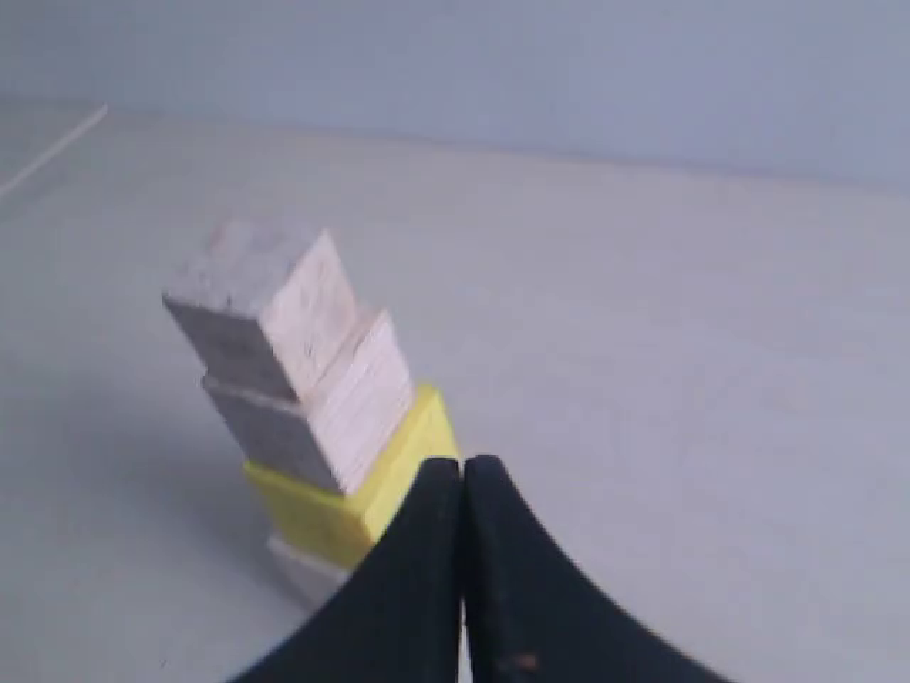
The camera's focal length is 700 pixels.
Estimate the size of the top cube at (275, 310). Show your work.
Real size ≈ 5.5 cm
Edges: (205, 248), (331, 359)
Size in the image = sqrt((331 - 205)^2 + (359 - 248)^2) = 168 px
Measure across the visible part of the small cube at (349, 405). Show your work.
Real size ≈ 6.9 cm
Edges: (243, 449), (410, 381)
Size in the image = sqrt((410 - 243)^2 + (449 - 381)^2) = 180 px
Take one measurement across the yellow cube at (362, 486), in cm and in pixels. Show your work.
Real size ≈ 8.5 cm
Edges: (274, 525), (456, 447)
Size in the image = sqrt((456 - 274)^2 + (525 - 447)^2) = 198 px
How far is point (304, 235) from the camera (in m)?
0.225
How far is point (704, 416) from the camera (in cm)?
42.1
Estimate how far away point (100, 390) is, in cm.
53.9
